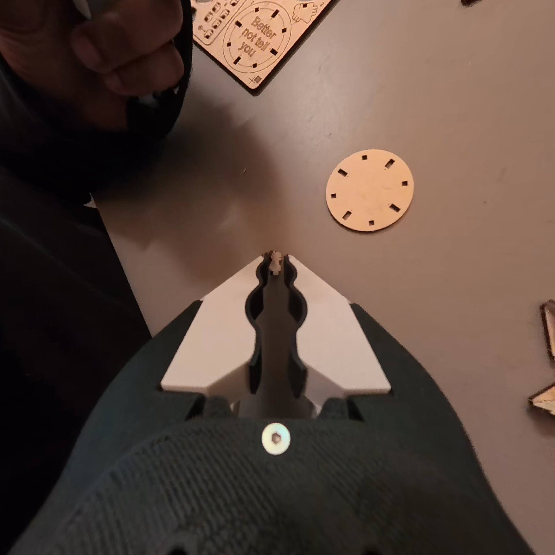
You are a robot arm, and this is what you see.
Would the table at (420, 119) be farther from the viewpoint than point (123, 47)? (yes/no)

yes

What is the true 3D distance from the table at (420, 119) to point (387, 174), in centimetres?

4.0 centimetres or so.

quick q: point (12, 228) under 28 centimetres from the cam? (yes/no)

yes

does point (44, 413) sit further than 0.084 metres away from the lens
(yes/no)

yes

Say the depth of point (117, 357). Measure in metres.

0.166 metres or so.

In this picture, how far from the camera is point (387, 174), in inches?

It's 5.8 inches away.

